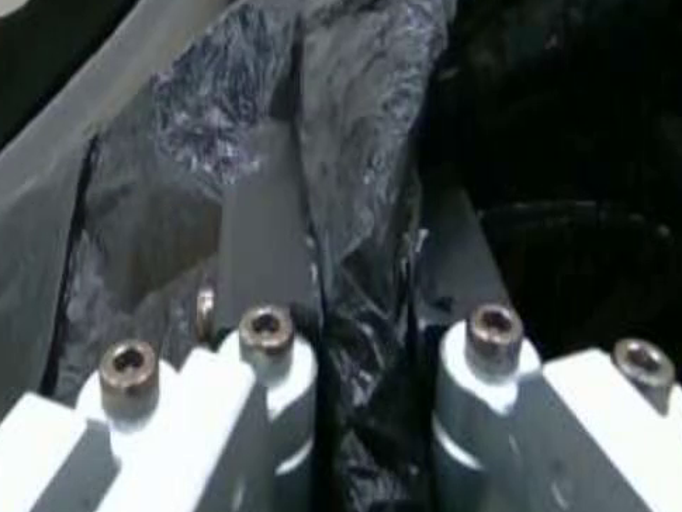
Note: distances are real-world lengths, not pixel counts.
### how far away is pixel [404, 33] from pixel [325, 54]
approx. 15 millimeters

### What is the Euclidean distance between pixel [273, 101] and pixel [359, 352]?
approx. 53 millimeters

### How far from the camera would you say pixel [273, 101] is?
approx. 137 millimeters

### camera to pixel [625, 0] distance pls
approx. 173 millimeters

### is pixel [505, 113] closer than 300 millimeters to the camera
yes

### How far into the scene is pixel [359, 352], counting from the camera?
approx. 99 millimeters

